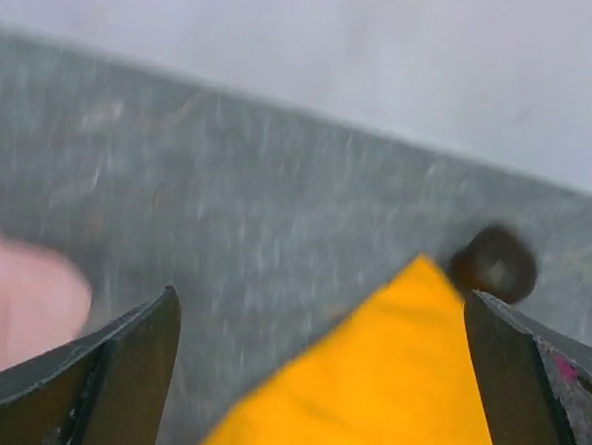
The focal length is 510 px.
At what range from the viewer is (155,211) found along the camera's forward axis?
1.284 ft

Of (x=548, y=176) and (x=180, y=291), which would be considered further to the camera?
(x=548, y=176)

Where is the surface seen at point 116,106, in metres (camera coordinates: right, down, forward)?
(-0.141, -0.091, 0.411)

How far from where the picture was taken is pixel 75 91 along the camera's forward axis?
409 millimetres

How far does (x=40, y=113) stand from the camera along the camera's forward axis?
15.68 inches

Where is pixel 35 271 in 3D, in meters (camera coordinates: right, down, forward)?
(-0.182, 0.034, 0.364)

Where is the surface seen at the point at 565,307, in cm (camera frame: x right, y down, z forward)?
(23.9, 7.5, 43.0)

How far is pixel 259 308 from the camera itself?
1.257 feet

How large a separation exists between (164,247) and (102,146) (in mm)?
93

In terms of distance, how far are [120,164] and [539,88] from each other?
0.317 metres

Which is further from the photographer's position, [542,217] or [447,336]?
[542,217]

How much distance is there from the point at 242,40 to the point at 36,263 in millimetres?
216

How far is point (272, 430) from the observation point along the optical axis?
34.6 centimetres

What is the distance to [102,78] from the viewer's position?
1.363 feet

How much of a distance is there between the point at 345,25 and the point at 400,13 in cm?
3.8

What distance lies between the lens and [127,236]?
0.382 meters

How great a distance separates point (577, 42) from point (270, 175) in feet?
0.779

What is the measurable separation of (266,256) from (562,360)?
0.317 meters

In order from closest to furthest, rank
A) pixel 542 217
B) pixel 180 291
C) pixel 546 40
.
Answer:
pixel 546 40 → pixel 180 291 → pixel 542 217

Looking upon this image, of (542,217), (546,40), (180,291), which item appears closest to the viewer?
(546,40)

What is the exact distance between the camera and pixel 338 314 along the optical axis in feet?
1.287

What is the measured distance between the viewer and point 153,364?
128 mm

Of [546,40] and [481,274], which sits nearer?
[546,40]
